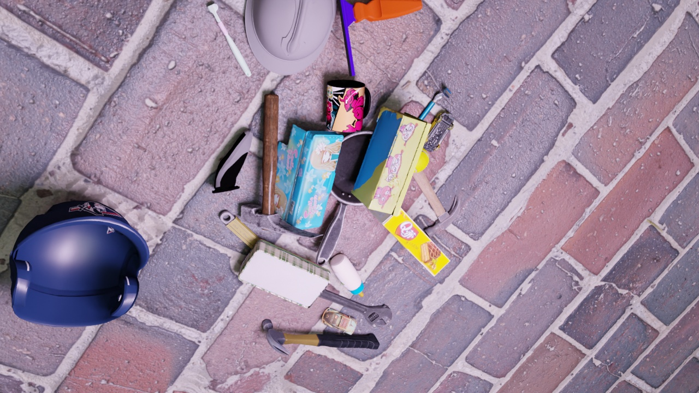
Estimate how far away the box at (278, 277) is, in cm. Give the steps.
Edge pixels: (246, 257), (322, 292)
Actual span ≈ 20.3 cm
Span in the image = sqrt((322 - 246)^2 + (292 - 257)^2) = 84 px
Focal length ≈ 500 px
Distance = focal length * actual span / span in the image = 500 * 20.3 / 84 = 120.8 cm
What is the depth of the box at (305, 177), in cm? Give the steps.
Edge pixels: (318, 130), (296, 228)
Actual span ≈ 22.7 cm
Span in the image = sqrt((318 - 296)^2 + (228 - 130)^2) = 100 px
Distance = focal length * actual span / span in the image = 500 * 22.7 / 100 = 113.5 cm
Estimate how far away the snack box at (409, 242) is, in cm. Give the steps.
Edge pixels: (372, 210), (435, 275)
Actual span ≈ 23.1 cm
Span in the image = sqrt((435 - 372)^2 + (275 - 210)^2) = 91 px
Distance = focal length * actual span / span in the image = 500 * 23.1 / 91 = 126.9 cm
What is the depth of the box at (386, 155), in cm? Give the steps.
Edge pixels: (406, 114), (373, 210)
Actual span ≈ 22.7 cm
Span in the image = sqrt((406 - 373)^2 + (210 - 114)^2) = 102 px
Distance = focal length * actual span / span in the image = 500 * 22.7 / 102 = 111.3 cm
